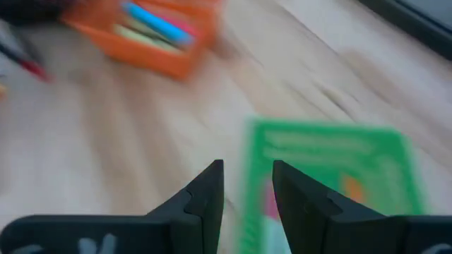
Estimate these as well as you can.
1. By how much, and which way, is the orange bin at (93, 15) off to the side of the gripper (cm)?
Left: 17.6 cm
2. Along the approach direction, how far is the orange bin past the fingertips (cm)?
21.6 cm
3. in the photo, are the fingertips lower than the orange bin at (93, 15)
Yes
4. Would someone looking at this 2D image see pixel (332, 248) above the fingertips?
No
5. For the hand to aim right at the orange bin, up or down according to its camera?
Up
